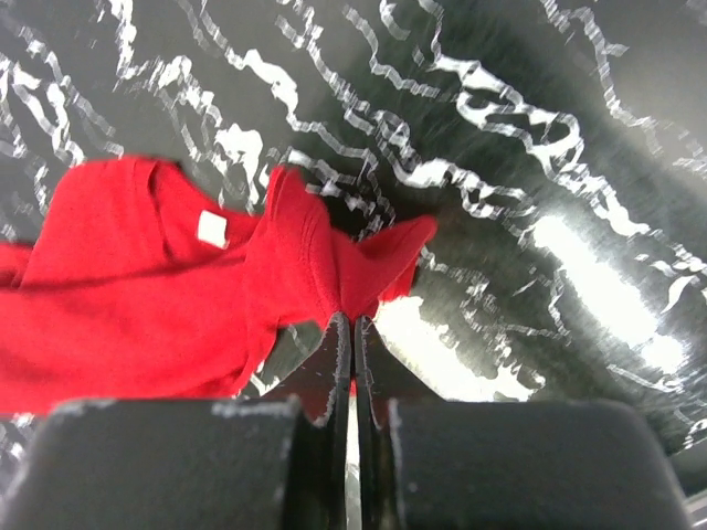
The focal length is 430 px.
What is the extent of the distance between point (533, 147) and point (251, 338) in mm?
241

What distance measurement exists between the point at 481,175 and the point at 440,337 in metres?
0.113

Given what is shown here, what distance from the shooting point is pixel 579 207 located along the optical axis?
0.253m

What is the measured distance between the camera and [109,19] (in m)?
0.336

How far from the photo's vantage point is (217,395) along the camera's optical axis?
1.181ft

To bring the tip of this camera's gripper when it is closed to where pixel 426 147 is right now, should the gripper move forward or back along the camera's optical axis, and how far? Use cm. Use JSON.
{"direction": "forward", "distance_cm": 12.6}

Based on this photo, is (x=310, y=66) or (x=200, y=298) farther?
(x=200, y=298)

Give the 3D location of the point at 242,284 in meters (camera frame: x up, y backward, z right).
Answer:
(-0.011, -0.328, -0.088)

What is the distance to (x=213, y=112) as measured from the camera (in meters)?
0.323

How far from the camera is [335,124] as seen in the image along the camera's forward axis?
293mm

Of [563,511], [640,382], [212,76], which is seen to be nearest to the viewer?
[563,511]

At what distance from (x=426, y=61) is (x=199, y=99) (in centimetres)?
17.3

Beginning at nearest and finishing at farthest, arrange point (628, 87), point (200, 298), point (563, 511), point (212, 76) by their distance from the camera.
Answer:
point (563, 511) < point (628, 87) < point (212, 76) < point (200, 298)

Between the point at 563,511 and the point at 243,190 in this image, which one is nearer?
the point at 563,511

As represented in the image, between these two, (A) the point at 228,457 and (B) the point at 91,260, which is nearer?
(A) the point at 228,457

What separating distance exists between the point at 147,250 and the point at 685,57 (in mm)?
385

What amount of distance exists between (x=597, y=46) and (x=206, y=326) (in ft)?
1.054

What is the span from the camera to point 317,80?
0.290 metres

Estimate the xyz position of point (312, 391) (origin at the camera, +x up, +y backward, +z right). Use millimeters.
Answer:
(-24, -84, -9)

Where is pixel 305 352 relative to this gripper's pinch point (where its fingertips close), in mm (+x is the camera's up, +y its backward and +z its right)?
(-47, -195, -40)

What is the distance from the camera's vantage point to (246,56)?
304 mm

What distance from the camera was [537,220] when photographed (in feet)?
0.861

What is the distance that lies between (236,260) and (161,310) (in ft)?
0.281

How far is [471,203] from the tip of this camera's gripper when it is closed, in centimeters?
15.7

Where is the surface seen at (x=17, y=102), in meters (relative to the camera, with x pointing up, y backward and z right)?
(0.153, -0.391, -0.311)

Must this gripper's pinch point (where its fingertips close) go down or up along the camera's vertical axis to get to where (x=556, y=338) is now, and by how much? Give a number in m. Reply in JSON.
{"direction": "down", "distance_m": 0.024}

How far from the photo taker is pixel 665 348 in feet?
0.834
